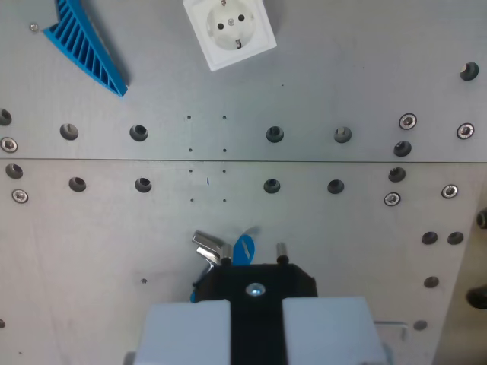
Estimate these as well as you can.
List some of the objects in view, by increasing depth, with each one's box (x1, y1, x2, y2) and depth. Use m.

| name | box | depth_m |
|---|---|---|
| white power socket | [183, 0, 276, 71] | 0.399 |
| blue plastic part | [44, 0, 127, 97] | 0.408 |
| blue plastic part | [233, 234, 255, 265] | 0.514 |

